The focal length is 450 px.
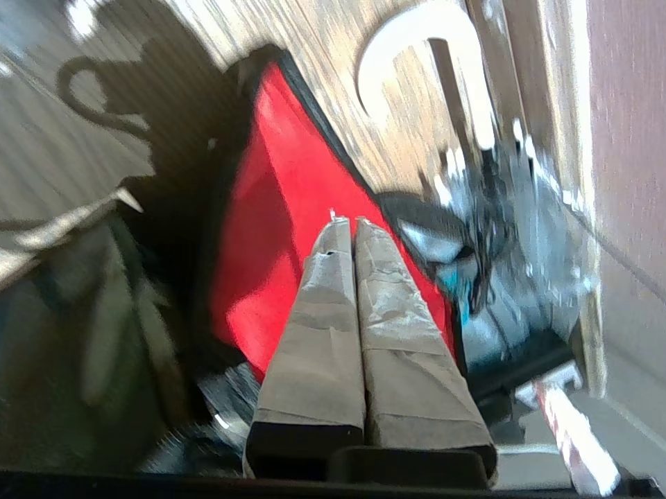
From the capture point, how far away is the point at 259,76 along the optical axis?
0.781ft

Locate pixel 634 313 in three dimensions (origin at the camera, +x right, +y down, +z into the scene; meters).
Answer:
(0.314, 0.067, 0.485)

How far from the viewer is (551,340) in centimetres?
54.8

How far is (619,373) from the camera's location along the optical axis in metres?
0.681

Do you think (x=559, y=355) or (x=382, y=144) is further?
(x=559, y=355)

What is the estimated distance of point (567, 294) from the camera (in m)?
0.489

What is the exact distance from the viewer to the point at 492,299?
0.459 m

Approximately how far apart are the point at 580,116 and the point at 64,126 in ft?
1.071

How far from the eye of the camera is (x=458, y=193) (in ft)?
1.229

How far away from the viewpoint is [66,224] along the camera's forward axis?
0.796 feet

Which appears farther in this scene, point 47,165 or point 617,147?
point 617,147

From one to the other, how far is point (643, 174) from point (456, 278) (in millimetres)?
155

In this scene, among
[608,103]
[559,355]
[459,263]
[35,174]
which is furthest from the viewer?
[559,355]

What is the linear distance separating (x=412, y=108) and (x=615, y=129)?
0.133m

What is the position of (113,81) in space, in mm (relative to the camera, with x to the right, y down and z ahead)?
(-112, -86, 224)

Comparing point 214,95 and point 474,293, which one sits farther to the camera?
point 474,293

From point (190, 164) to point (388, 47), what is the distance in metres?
0.146

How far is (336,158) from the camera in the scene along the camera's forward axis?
0.276m

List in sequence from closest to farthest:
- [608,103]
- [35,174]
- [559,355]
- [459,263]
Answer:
[35,174], [608,103], [459,263], [559,355]

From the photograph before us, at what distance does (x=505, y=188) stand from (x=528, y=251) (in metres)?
0.083

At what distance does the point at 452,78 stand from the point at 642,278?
10.38 inches

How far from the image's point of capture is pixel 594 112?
312mm

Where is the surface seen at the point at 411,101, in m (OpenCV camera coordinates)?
(0.054, -0.103, 0.320)
